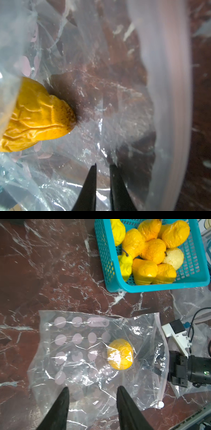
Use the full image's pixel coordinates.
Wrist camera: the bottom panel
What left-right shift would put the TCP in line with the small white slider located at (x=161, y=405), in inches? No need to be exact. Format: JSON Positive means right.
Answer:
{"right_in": 7}
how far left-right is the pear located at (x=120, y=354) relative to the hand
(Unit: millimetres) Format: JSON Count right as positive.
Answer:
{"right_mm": 62}
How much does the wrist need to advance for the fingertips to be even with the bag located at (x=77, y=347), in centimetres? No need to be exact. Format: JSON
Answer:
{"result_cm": 17}
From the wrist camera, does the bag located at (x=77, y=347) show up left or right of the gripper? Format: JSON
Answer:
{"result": "left"}
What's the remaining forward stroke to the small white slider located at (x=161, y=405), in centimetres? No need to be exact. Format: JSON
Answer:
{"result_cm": 12}
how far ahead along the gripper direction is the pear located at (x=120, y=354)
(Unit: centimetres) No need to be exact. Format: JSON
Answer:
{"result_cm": 15}
